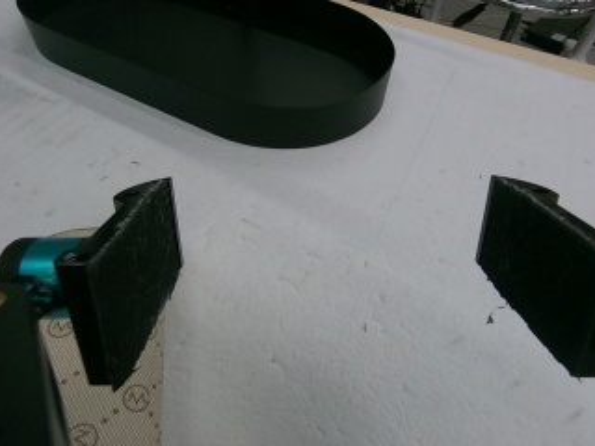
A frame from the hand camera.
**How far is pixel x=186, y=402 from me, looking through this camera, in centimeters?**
15.2 cm

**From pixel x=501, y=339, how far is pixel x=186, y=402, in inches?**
5.2 in

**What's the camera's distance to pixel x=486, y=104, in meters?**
0.292 m

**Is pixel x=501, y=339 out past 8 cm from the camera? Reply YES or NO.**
YES

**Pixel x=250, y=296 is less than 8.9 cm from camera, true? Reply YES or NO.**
NO

